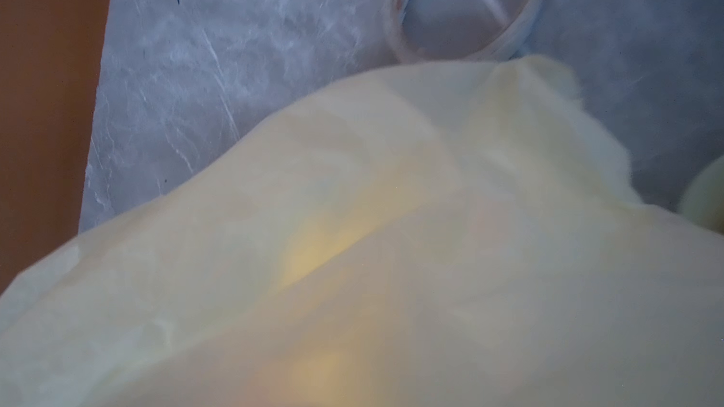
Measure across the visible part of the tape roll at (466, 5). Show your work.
Real size ≈ 9.1 cm
Opposite edges: (382, 9), (539, 9)
Apparent size = 539 − 382 = 157 px
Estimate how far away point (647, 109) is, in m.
0.18
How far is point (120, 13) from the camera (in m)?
0.37
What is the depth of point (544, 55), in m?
0.20
